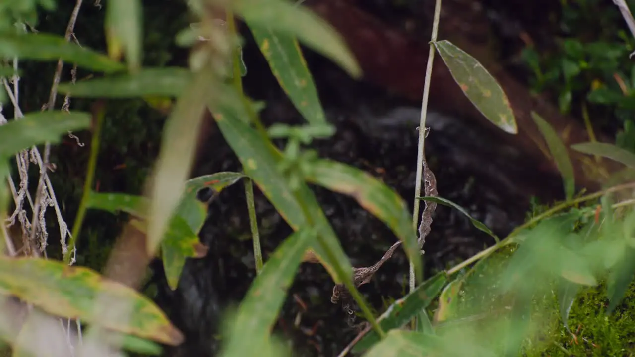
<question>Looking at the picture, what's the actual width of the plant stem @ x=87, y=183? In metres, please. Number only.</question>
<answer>0.004</answer>
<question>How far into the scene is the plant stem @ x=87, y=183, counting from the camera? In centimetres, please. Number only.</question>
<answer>42.3</answer>
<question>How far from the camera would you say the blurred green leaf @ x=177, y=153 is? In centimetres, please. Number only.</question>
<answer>33.1</answer>
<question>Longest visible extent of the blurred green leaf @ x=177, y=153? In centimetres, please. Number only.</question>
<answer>6.8</answer>
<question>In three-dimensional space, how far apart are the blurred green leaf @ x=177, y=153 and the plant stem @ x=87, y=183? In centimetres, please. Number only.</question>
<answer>10.8</answer>
